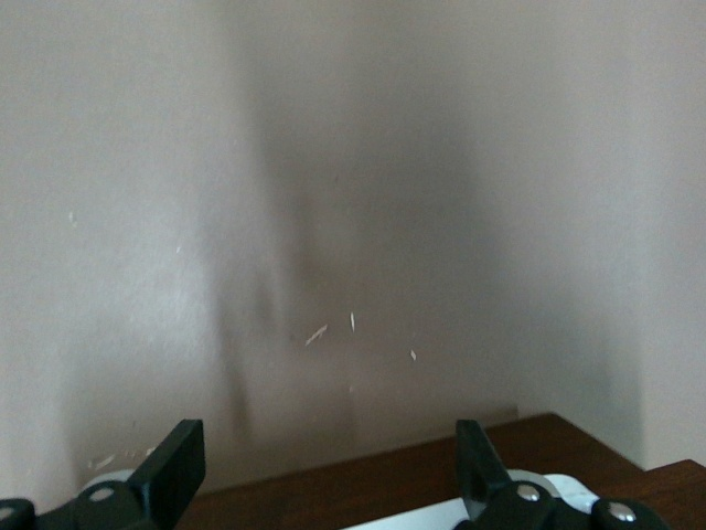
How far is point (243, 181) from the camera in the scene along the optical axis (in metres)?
0.247

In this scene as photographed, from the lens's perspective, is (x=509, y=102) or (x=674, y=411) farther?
(x=674, y=411)

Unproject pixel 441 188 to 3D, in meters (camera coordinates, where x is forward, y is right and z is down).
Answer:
(0.274, 0.055, -0.052)

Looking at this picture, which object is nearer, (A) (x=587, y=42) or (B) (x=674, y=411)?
(A) (x=587, y=42)

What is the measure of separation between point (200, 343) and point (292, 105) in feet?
0.491

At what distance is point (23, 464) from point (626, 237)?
0.408 metres

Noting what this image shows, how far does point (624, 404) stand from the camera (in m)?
0.321

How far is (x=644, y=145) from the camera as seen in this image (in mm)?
303

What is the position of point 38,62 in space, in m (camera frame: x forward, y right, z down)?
(0.219, -0.164, -0.107)

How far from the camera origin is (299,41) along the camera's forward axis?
246 millimetres

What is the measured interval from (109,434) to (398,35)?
0.291m

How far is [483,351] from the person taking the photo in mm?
292

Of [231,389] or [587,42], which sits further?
[587,42]

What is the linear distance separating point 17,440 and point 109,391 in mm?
53

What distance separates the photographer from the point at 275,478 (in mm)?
264

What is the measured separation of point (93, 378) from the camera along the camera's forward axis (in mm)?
239

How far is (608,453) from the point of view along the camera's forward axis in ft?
0.815

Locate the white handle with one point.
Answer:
(441, 516)
